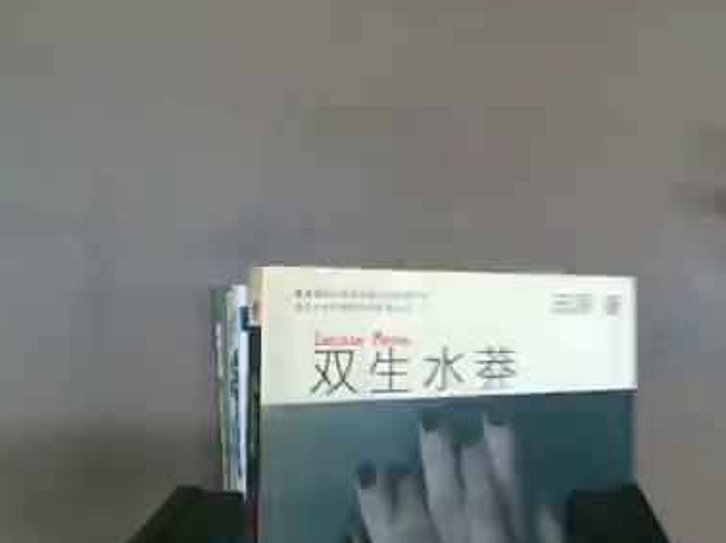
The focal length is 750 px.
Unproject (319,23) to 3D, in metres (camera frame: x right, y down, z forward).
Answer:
(-0.019, -0.116, 0.352)

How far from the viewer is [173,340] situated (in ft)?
1.052

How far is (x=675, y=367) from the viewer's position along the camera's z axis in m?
0.401

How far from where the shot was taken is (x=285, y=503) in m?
0.271

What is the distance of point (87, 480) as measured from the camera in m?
0.307

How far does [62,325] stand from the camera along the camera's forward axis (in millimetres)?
309

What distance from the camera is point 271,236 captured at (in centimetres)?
33.7

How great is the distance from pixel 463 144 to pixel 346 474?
176mm

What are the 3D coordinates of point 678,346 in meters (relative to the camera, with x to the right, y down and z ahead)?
(0.179, 0.043, 0.403)

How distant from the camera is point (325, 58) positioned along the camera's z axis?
35.2cm

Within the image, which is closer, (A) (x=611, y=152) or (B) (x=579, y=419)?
(B) (x=579, y=419)

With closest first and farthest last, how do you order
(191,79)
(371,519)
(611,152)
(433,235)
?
(371,519), (191,79), (433,235), (611,152)

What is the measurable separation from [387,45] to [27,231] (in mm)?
179

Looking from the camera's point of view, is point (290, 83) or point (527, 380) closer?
point (527, 380)

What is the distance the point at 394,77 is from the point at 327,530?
0.210m

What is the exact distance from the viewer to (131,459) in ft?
1.024

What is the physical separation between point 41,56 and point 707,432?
382 millimetres

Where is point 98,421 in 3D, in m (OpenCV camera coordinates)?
(-0.103, 0.059, 0.310)

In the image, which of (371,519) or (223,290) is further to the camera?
(223,290)

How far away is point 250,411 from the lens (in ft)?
0.919

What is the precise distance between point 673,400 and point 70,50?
0.343m

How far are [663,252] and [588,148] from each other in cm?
7.4

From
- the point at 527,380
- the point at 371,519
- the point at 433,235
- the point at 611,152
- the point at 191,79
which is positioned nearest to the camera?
the point at 371,519
